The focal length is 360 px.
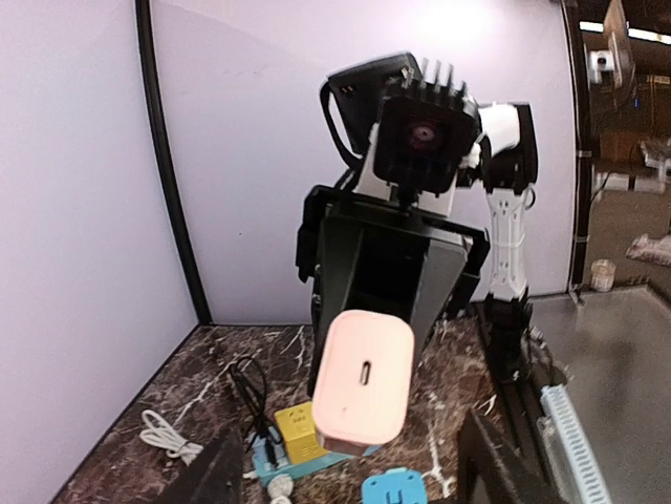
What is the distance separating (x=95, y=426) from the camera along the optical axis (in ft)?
1.802

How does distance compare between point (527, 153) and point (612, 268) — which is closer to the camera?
point (527, 153)

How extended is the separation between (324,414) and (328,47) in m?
0.785

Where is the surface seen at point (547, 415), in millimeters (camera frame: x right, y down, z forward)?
(356, 260, 463)

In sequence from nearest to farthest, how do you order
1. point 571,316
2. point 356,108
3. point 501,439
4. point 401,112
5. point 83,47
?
point 501,439 → point 401,112 → point 356,108 → point 83,47 → point 571,316

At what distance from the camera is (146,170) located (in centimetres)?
80.6

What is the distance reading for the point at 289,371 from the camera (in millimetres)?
710

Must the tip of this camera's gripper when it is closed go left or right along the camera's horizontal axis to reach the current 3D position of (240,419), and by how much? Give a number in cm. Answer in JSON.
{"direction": "left", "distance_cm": 15.7}

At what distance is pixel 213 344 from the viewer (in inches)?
33.08

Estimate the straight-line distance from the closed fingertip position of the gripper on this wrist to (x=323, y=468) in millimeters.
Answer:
457

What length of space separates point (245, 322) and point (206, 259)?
21.2 centimetres

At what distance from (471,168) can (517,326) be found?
1.414 ft

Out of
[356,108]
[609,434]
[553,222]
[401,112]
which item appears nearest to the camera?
[401,112]

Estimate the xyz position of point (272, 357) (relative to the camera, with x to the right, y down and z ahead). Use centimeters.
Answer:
(-12.0, 22.7, 76.1)

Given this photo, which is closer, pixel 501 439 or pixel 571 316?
pixel 501 439

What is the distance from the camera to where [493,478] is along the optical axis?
70 mm

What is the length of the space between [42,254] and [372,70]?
0.618m

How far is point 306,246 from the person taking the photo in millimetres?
204

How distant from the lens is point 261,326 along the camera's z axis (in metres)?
0.900

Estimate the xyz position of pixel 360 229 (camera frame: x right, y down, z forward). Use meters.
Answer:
(0.015, -0.011, 0.166)

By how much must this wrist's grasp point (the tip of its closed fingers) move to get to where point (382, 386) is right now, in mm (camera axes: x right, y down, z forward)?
(14, -15, 8)

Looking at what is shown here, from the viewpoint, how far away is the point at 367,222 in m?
0.168

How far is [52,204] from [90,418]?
41.2 cm

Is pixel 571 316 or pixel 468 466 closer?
pixel 468 466

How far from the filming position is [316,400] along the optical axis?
0.099 meters

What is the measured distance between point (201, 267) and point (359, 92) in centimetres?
86.3

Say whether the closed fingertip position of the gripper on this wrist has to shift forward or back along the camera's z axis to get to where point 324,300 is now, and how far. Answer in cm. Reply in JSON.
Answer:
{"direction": "forward", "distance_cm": 5.5}
